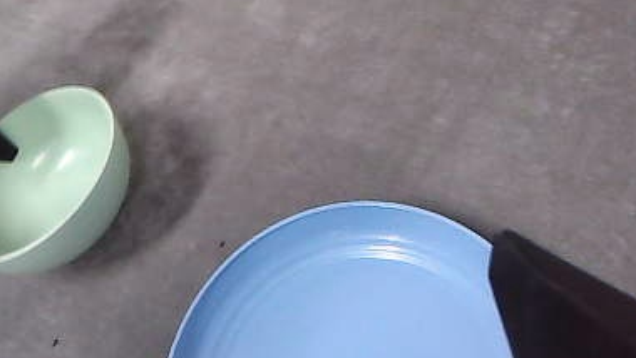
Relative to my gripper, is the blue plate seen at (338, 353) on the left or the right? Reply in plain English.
For alignment with the blue plate seen at (338, 353), the direction of travel is right.
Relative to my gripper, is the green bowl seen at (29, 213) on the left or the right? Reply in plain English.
For alignment with the green bowl seen at (29, 213), the direction of travel is left.
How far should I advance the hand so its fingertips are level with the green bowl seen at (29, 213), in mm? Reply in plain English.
In the pointing direction, the distance still to close between the jaws and the green bowl seen at (29, 213) is 364 mm.
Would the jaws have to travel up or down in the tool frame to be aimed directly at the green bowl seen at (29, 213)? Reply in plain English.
In the end effector's frame, pointing straight at the green bowl seen at (29, 213) requires the gripper to move down.
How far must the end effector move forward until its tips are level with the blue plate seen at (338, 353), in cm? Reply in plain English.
The fingertips would draw level with the blue plate seen at (338, 353) after a forward move of 21.0 cm.
